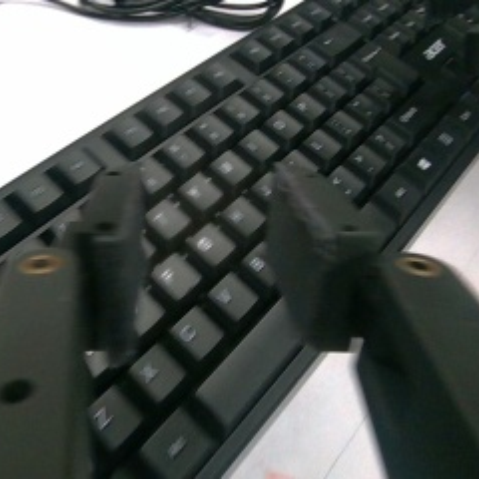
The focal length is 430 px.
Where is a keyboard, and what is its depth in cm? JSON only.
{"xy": [338, 94], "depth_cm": 21.1}
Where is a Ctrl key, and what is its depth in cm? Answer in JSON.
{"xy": [176, 452], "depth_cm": 12.8}
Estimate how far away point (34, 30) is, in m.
0.245
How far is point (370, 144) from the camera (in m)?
0.199
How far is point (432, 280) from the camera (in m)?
0.076
